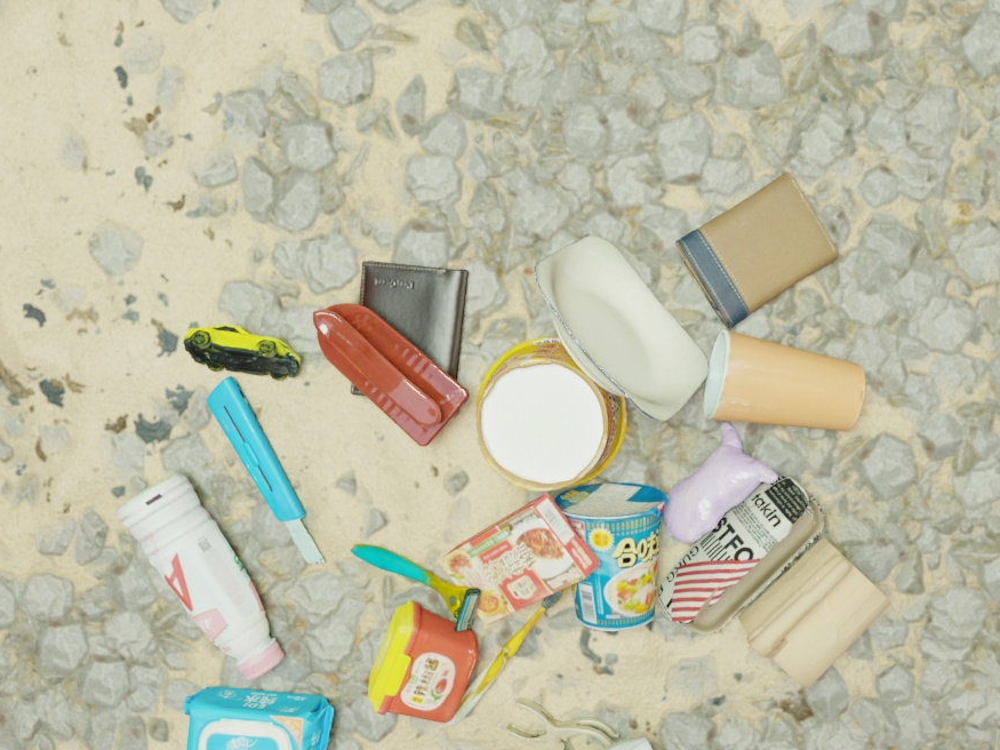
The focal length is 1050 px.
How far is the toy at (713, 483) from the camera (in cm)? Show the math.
Edges: (667, 531), (749, 455)
Real size ≈ 9.7 cm
Apparent size = √((749 - 667)² + (531 - 455)²) = 112 px
Depth = focal length · real size / apparent size = 1050 · 9.7 / 112 = 90.9 cm
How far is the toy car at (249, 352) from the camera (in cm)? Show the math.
Edges: (182, 342), (300, 358)
Real size ≈ 10.7 cm
Apparent size = √((300 - 182)² + (358 - 342)²) = 119 px
Depth = focal length · real size / apparent size = 1050 · 10.7 / 119 = 94.4 cm
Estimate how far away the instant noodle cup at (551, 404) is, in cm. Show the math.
Edges: (551, 337), (551, 491)
Real size ≈ 13.1 cm
Apparent size = 491 - 337 = 154 px
Depth = focal length · real size / apparent size = 1050 · 13.1 / 154 = 89.3 cm
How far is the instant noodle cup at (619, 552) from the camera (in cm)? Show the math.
Edges: (610, 482), (610, 631)
Real size ≈ 13.0 cm
Apparent size = 631 - 482 = 149 px
Depth = focal length · real size / apparent size = 1050 · 13.0 / 149 = 91.6 cm
